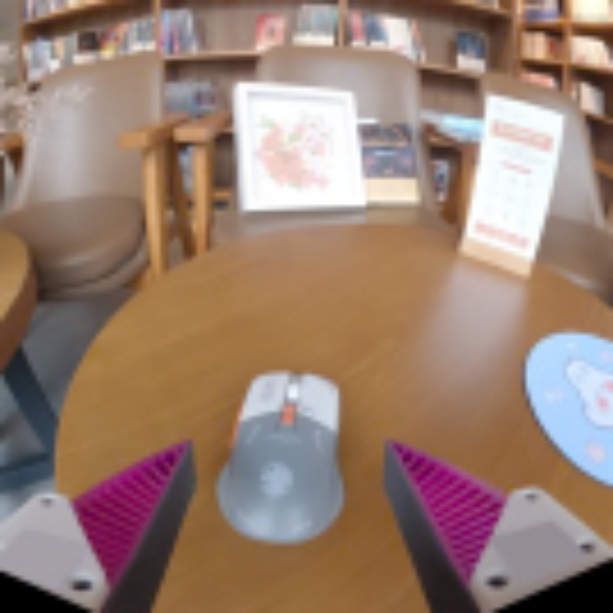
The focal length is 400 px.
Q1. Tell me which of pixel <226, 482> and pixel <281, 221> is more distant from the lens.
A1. Pixel <281, 221>

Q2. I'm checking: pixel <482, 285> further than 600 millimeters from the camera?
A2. No

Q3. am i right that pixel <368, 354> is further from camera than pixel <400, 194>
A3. No

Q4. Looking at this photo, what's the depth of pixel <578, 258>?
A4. Roughly 777 millimeters

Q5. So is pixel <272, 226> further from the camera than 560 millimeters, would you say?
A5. Yes

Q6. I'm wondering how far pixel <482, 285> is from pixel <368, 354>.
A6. Roughly 202 millimeters

